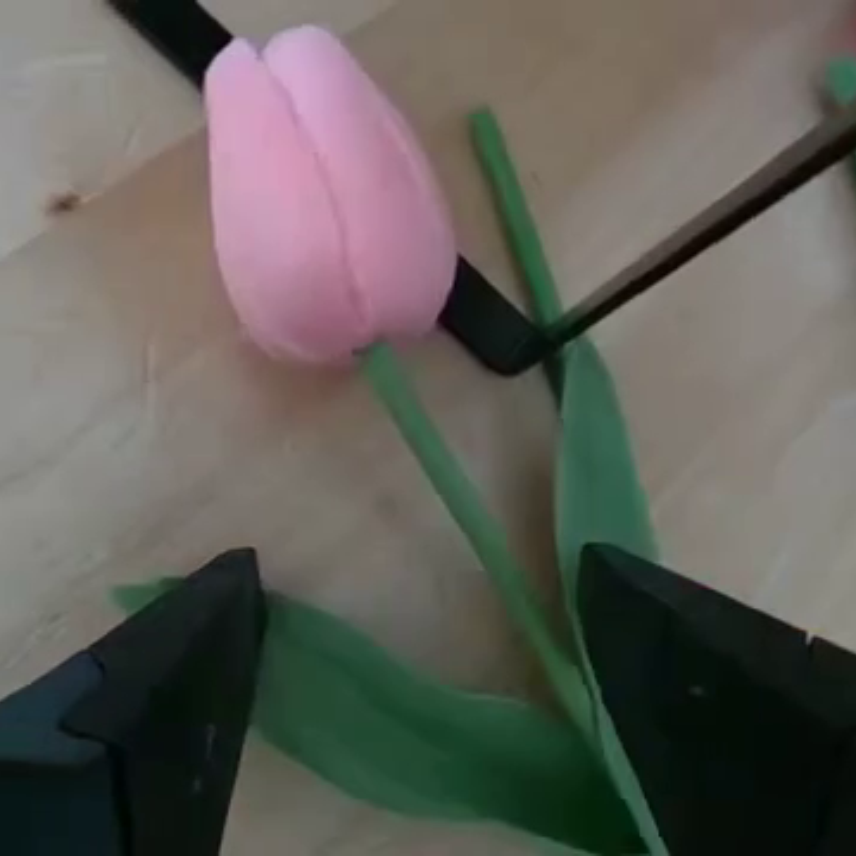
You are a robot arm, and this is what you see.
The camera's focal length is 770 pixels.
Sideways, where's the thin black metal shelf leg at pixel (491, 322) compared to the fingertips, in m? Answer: 0.012 m to the right
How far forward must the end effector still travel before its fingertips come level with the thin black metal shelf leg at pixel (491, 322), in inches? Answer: about 0.7 in
